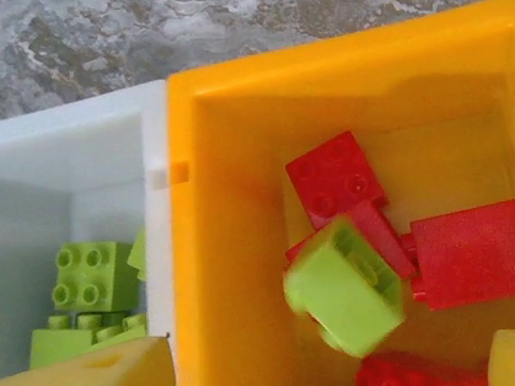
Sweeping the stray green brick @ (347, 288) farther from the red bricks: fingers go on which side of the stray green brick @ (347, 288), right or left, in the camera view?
right
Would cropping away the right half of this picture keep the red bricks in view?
no
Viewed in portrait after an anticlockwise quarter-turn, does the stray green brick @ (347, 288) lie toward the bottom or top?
top
